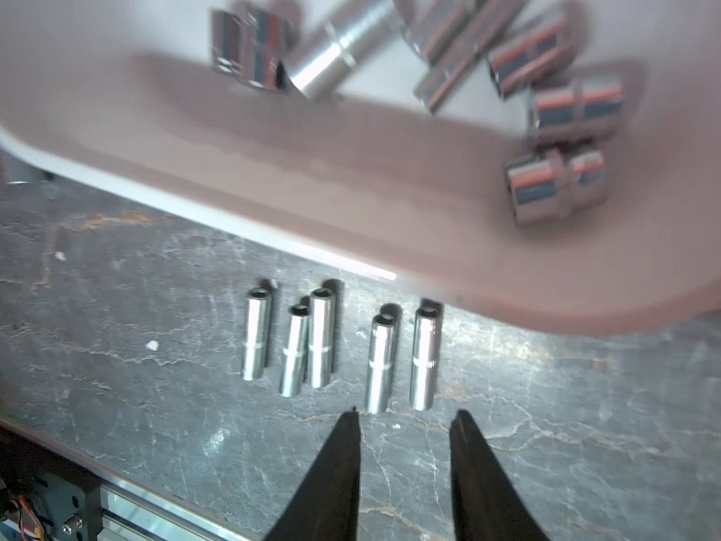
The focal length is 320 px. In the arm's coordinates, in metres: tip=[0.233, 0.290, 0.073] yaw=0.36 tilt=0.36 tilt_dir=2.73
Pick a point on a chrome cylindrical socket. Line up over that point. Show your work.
Chrome cylindrical socket: at (503, 6)
Going straight down, the gripper lands at: (434, 339)
Error right in the image ≈ 0.022 m
Error up in the image ≈ 0.126 m
Image right, in the arm's axes = (cos(yaw), sin(yaw)) = (cos(0.36), sin(0.36)) = (0.936, 0.352)
Image up, in the arm's axes = (-sin(yaw), cos(yaw)) = (-0.352, 0.936)
Move = error right × image right + error up × image up = 0.022 × (0.936, 0.352) + 0.126 × (-0.352, 0.936) = (-0.024, 0.126) m
New position = tip + move = (0.233, 0.290) + (-0.024, 0.126) = (0.209, 0.416) m
Length of the move = √((-0.024)² + 0.126²) = 0.128 m
Lined up to begin with (within 0.02 m)? 0.128 ≥ 0.02, so no
